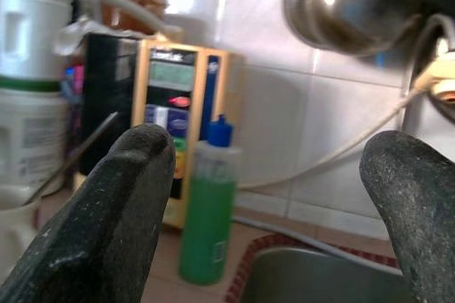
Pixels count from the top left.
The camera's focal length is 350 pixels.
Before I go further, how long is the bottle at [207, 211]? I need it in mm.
212 mm
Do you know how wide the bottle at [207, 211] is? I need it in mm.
55 mm
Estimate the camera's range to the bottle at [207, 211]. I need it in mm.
424 mm
